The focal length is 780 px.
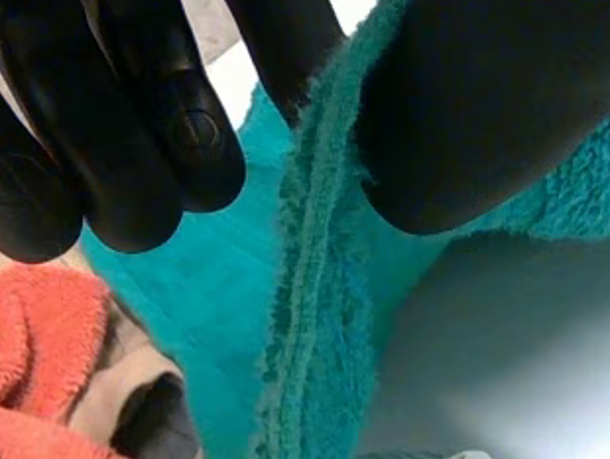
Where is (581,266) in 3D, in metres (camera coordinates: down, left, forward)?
(0.011, -0.077, 0.225)

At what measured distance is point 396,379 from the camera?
22.4 centimetres

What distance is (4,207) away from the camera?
0.113 meters

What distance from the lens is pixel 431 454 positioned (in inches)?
7.84

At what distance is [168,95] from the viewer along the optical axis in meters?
0.132

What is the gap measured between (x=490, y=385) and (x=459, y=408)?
10 millimetres

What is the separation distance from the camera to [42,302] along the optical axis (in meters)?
0.300

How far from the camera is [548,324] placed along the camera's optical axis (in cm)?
21.6

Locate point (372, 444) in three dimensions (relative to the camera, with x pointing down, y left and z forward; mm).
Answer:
(58, -18, 210)

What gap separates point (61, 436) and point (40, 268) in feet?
0.329

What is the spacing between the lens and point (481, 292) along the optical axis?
23.3cm

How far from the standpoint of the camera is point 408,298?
243 millimetres

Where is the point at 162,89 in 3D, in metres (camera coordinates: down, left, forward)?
(-0.024, 0.025, 0.132)

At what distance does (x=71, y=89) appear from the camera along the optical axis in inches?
4.66
